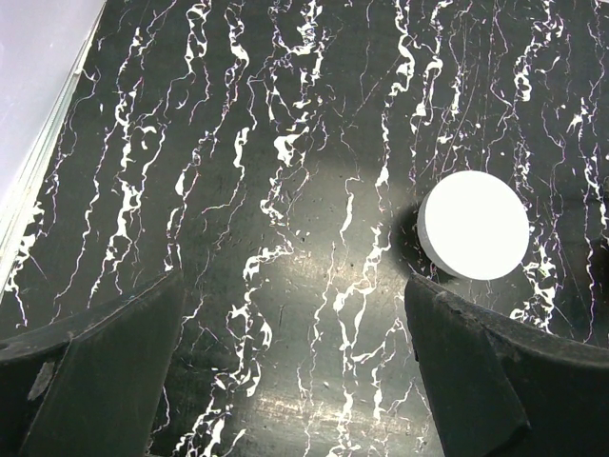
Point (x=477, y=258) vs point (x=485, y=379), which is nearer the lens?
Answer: Point (x=485, y=379) is closest.
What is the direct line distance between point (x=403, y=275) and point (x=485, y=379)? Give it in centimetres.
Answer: About 35.8 centimetres.
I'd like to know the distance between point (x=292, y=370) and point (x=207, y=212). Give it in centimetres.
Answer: It's about 19.8 centimetres.
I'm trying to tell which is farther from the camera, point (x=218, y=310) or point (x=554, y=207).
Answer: Looks like point (x=554, y=207).
